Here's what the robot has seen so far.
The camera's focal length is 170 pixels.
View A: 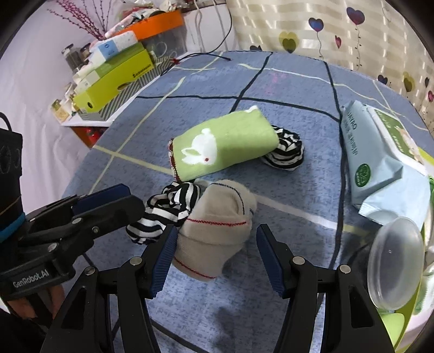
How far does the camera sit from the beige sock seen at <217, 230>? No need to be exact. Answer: 11 cm
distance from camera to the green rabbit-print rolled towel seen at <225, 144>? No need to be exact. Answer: 16 cm
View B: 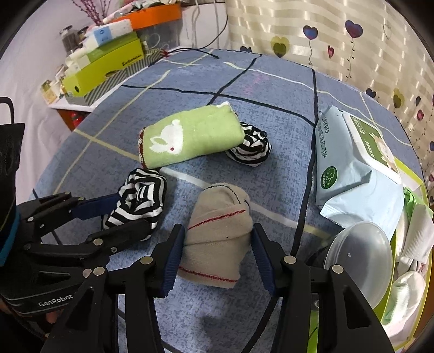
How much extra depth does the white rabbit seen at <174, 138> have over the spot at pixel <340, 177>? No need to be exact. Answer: 4 cm
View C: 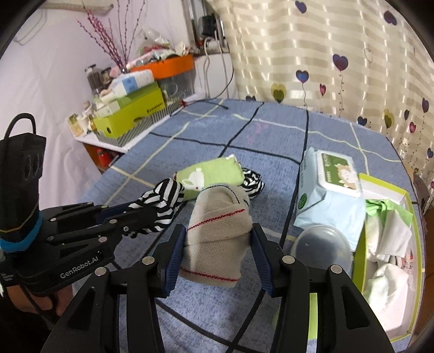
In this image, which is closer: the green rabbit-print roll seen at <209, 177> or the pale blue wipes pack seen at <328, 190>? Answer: The pale blue wipes pack
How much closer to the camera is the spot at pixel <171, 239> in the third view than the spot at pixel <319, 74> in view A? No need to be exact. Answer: 17 cm
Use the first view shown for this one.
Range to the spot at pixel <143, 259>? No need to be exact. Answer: 7 cm
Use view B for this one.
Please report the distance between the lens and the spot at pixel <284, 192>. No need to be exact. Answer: 16 cm
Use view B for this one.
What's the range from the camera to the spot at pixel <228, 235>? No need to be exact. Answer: 10 cm
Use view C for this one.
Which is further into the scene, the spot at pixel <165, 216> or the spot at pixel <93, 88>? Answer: The spot at pixel <93, 88>
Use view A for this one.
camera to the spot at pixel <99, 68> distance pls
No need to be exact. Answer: 29 cm
